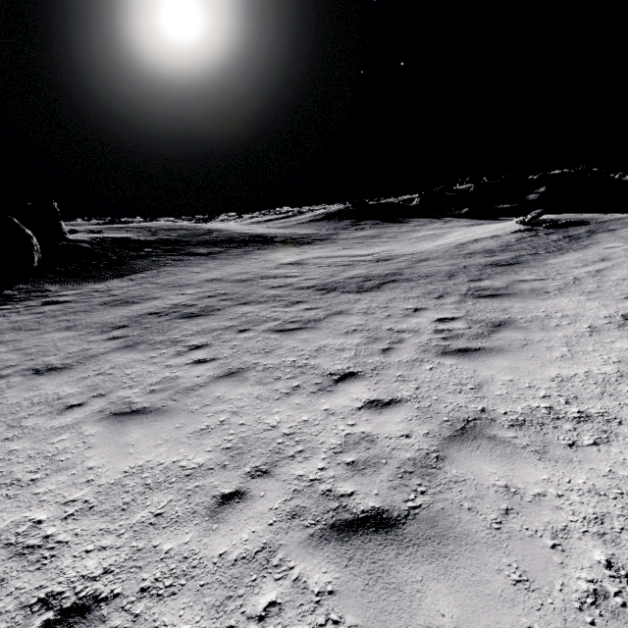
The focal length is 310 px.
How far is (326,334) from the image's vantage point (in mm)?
7637

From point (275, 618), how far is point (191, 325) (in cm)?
847

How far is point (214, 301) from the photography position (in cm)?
1220

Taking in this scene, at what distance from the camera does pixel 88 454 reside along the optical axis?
13.6 ft

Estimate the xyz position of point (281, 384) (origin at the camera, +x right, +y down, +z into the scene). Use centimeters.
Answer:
(-57, 122, 545)

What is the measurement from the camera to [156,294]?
45.8ft

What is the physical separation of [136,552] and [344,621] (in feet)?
6.02

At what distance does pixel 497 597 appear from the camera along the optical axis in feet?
6.83

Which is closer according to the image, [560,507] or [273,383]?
[560,507]

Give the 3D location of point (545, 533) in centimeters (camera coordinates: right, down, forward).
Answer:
(180, 171, 245)

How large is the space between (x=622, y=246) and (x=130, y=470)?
1566 centimetres

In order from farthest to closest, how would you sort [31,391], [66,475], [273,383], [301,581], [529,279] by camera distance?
[529,279] > [31,391] > [273,383] > [66,475] > [301,581]

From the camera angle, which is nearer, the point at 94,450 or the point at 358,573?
the point at 358,573

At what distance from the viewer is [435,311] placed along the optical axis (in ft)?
27.3

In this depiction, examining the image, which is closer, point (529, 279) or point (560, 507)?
point (560, 507)

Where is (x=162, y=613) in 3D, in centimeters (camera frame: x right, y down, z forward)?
(-107, 211, 221)

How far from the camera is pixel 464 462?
325 cm

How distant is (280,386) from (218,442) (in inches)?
60.2

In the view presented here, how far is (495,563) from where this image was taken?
2.28 metres

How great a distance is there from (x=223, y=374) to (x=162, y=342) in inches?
129

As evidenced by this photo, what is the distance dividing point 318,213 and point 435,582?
49199 mm

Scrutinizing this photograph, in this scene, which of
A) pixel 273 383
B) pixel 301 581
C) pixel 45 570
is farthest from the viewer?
pixel 273 383

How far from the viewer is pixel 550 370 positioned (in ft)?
15.9
